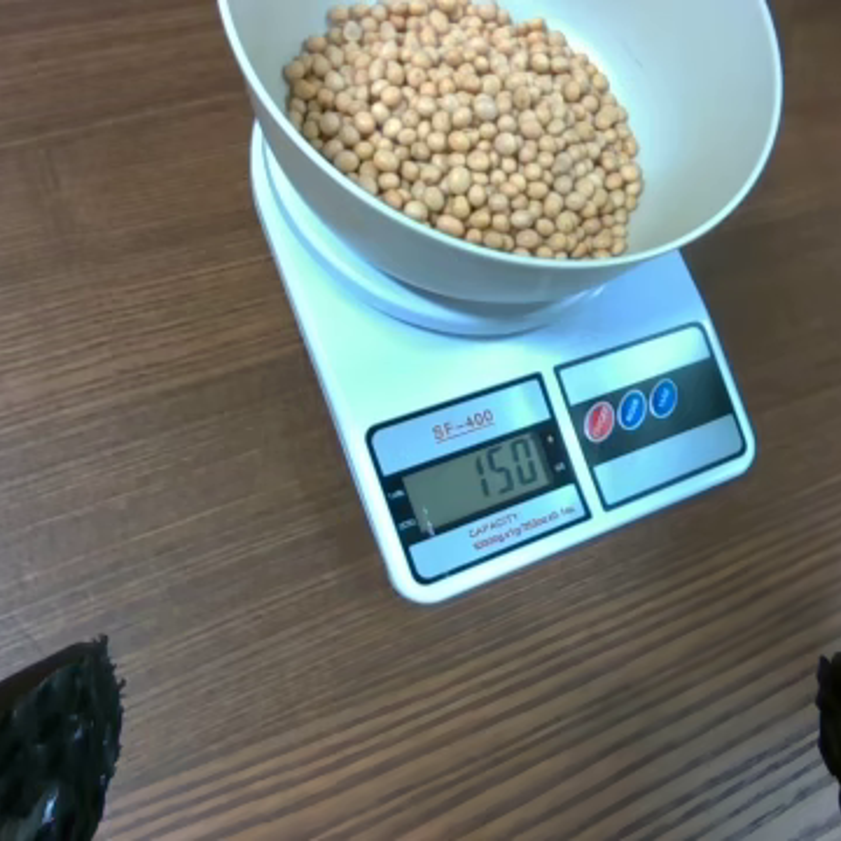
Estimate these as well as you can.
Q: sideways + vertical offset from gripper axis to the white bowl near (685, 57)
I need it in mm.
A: 69 to the right; 71 up
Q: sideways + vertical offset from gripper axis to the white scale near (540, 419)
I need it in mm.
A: 19 to the right; 46 down
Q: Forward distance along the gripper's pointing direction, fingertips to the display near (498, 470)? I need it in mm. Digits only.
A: 159
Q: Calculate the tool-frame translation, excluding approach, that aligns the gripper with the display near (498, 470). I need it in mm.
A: 4 to the right; 59 down
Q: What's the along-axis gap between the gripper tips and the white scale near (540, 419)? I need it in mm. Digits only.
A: 173
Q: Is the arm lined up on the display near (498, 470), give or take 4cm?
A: Nope.
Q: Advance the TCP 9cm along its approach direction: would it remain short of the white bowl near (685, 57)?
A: Yep.
